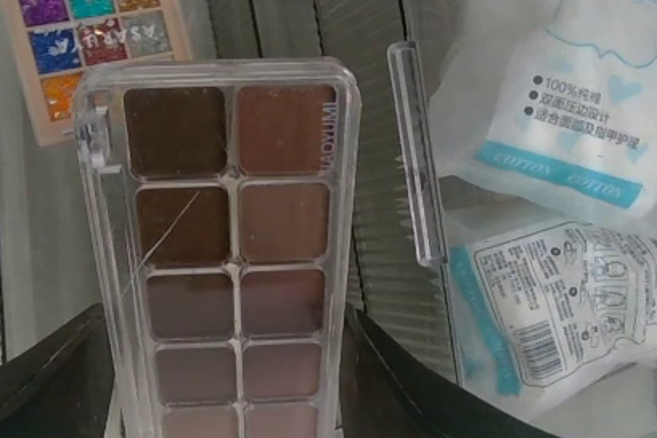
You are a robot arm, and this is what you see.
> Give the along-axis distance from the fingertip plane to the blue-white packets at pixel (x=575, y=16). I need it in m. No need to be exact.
0.11
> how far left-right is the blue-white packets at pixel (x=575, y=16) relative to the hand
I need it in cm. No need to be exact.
right by 11
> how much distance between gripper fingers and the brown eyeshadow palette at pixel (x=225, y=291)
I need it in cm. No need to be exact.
2
